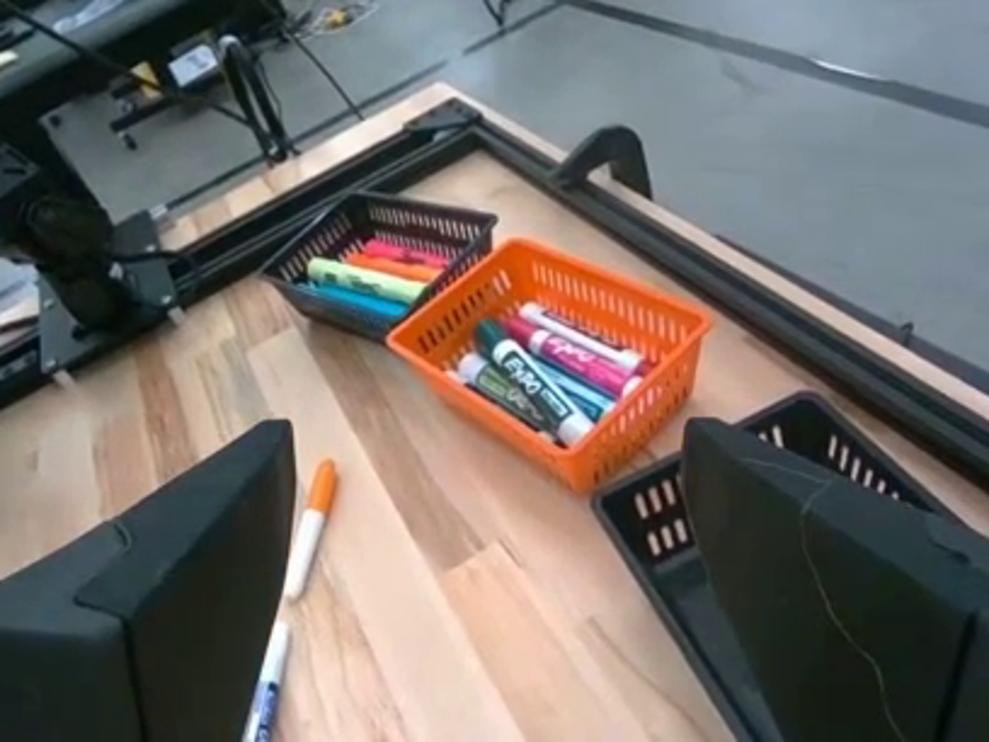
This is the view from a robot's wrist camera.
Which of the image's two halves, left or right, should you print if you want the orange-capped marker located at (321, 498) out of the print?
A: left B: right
B
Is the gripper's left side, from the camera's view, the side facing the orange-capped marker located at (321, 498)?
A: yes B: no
A
